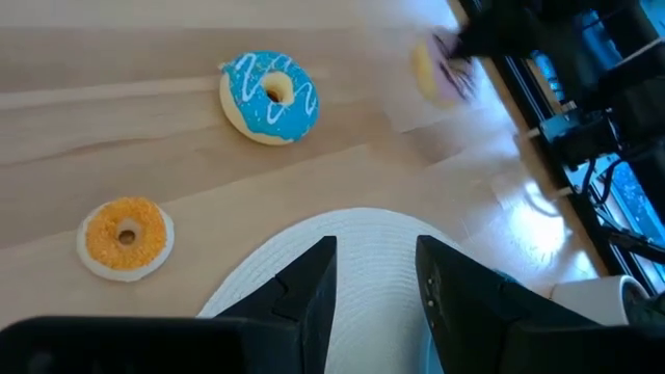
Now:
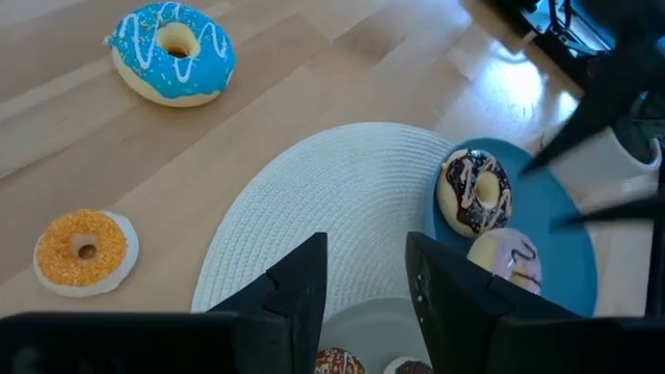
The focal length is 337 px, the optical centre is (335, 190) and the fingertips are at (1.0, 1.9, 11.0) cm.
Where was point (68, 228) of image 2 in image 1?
[124, 210]
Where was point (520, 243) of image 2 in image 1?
out of view
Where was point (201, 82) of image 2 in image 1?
[283, 128]
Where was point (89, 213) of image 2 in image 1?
[147, 204]
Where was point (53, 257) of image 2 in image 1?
[101, 232]
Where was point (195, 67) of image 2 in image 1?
[284, 114]
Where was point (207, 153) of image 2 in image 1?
[261, 188]
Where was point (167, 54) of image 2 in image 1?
[266, 96]
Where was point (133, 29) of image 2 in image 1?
[248, 66]
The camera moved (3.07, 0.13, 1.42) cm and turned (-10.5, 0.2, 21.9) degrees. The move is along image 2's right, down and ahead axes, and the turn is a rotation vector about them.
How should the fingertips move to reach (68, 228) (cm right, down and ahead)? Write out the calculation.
In image 1: (124, 210)
Lens distortion: small
With the camera's turn undone = (124, 210) rotated by (10.5, -0.2, -21.9) degrees = (137, 226)
Disparity in x = 137 - 68 = 69 px
Pixels from centre = 137 - 335 = -198 px
Depth = (focal length * move right - pixels from centre * move ahead) / disparity = (337 * 3.07 - (-198) * 1.42) / 69 = (1034.59 - (-281.16)) / 69 = 1315.75 / 69 = 19.1 cm
Right of the camera ~ -15.4 cm
Down from the camera ~ 2.1 cm
From the fingertips = (right, down, depth) - fingertips = (-15.4, 2.1, 19.1) - (1.0, 1.9, 11.0) = (-16.4, 0.2, 8.1) cm
Would closing now pinch that exact spot? no
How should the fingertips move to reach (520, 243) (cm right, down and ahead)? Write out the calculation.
In image 1: out of view, so can't triangulate
Estimated depth ~ 26.9 cm
Right of the camera = (x - centre x) * depth / focal length = (520 - 335) * 26.9 / 337 = 14.8 cm
Down from the camera = (y - centre y) * depth / focal length = (243 - 190) * 26.9 / 337 = 4.2 cm
From the fingertips = (right, down, depth) - fingertips = (14.8, 4.2, 26.9) - (1.0, 1.9, 11.0) = (13.8, 2.3, 15.9) cm
Would closing now pinch that exact spot? no
